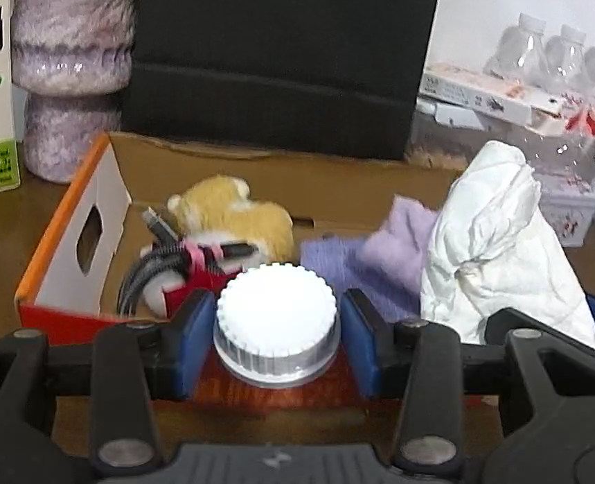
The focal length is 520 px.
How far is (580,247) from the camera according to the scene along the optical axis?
532 mm

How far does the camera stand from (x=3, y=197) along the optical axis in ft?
1.40

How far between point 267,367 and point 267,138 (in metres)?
0.35

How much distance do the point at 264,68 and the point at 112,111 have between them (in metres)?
0.15

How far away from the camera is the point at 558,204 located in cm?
49.6

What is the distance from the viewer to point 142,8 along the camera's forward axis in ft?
1.28

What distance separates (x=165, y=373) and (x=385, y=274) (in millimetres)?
245

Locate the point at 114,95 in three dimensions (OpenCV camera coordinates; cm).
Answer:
(-17.1, -13.4, 44.6)

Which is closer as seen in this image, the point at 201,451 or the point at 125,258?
the point at 201,451

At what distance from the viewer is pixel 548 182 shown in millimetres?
509

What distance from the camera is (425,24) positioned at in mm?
404

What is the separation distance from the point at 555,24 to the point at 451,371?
0.59 m

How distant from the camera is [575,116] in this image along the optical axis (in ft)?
1.76

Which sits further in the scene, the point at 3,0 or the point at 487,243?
the point at 3,0

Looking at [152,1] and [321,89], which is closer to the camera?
[152,1]

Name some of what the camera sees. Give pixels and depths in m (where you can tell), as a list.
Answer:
- white ridged cap [276, 322]: 0.141 m
- yellow soft toy [237, 215]: 0.364 m
- black paper bag [289, 10]: 0.401 m
- rolled-up cable [171, 267]
- fuzzy purple cloth [386, 256]: 0.330 m
- orange box [60, 260]: 0.280 m

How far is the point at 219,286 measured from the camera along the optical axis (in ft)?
0.97

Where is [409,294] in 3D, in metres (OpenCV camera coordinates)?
(0.071, 0.034, 0.324)
